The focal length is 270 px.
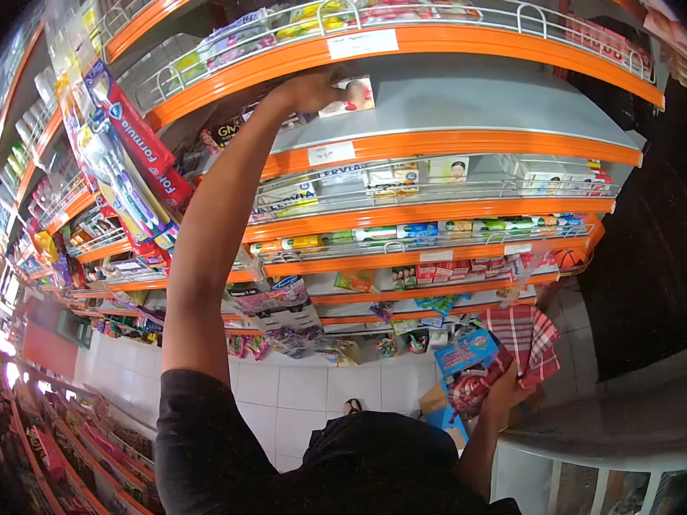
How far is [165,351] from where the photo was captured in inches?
7.98

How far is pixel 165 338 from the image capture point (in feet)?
0.69

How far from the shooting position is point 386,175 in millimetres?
424

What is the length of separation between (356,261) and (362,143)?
12.61 inches

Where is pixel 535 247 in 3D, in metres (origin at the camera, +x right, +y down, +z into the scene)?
(0.577, -0.033, 0.644)

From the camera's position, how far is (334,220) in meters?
0.50

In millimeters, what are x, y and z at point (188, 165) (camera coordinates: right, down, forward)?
(-450, -267, 637)

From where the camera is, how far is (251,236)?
1.748ft

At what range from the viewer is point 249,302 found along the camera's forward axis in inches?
28.25

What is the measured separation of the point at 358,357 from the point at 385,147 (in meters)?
1.14

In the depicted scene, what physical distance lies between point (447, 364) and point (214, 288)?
1012 mm

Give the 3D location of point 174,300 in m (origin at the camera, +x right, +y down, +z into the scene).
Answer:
(-0.169, 0.042, 0.222)

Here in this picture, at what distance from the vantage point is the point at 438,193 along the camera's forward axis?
0.42m

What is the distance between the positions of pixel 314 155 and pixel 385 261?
315 mm

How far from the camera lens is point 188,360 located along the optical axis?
0.656 ft

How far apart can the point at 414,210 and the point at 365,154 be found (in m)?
0.16

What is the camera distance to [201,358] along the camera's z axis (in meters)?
0.21
